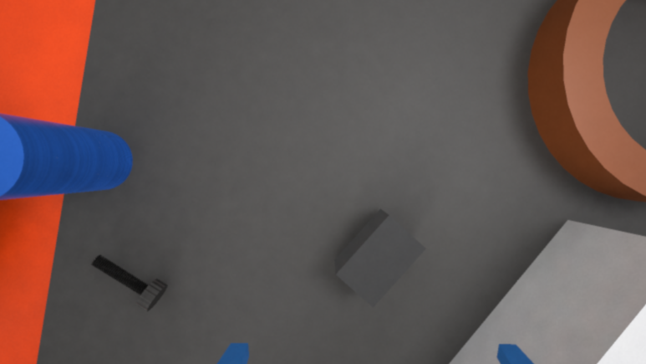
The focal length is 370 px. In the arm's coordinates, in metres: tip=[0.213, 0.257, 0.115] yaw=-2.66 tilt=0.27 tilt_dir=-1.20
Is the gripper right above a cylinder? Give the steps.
Cylinder: at (50, 158)
Where the gripper would land: (355, 279)
Offset right in the picture ≈ -0.093 m
Offset up in the picture ≈ 0.050 m
Picture right, in the arm's axes = (cos(yaw), sin(yaw)) = (cos(-2.66), sin(-2.66)) = (-0.886, -0.463)
Picture up, in the arm's axes = (-sin(yaw), cos(yaw)) = (0.463, -0.886)
Move = offset right × picture right + offset up × picture up = -0.093 × (-0.886, -0.463) + 0.050 × (0.463, -0.886) = (0.106, -0.001) m
Goal = tip + move = (0.213, 0.257) + (0.106, -0.001) = (0.319, 0.256) m
Distance to move = √(0.106² + (-0.001)²) = 0.106 m
Lined up (within 0.02 m)? 0.106 ≥ 0.02, so no
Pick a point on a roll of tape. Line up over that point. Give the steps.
Roll of tape: at (583, 100)
Where the gripper would land: (355, 279)
Offset right in the picture ≈ 0.082 m
Offset up in the picture ≈ 0.073 m
Picture right, in the arm's axes = (cos(yaw), sin(yaw)) = (cos(-2.66), sin(-2.66)) = (-0.886, -0.463)
Picture up, in the arm's axes = (-sin(yaw), cos(yaw)) = (0.463, -0.886)
Move = offset right × picture right + offset up × picture up = 0.082 × (-0.886, -0.463) + 0.073 × (0.463, -0.886) = (-0.039, -0.103) m
Goal = tip + move = (0.213, 0.257) + (-0.039, -0.103) = (0.174, 0.154) m
Distance to move = √((-0.039)² + (-0.103)²) = 0.110 m
Lined up already (within 0.02 m)? 0.110 ≥ 0.02, so no
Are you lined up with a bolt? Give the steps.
Bolt: at (133, 282)
Where the gripper would land: (355, 279)
Offset right in the picture ≈ -0.090 m
Offset up in the picture ≈ 0.001 m
Picture right, in the arm's axes = (cos(yaw), sin(yaw)) = (cos(-2.66), sin(-2.66)) = (-0.886, -0.463)
Picture up, in the arm's axes = (-sin(yaw), cos(yaw)) = (0.463, -0.886)
Move = offset right × picture right + offset up × picture up = -0.090 × (-0.886, -0.463) + 0.001 × (0.463, -0.886) = (0.080, 0.041) m
Goal = tip + move = (0.213, 0.257) + (0.080, 0.041) = (0.293, 0.298) m
Distance to move = √(0.080² + 0.041²) = 0.090 m
Lined up (within 0.02 m)? 0.090 ≥ 0.02, so no
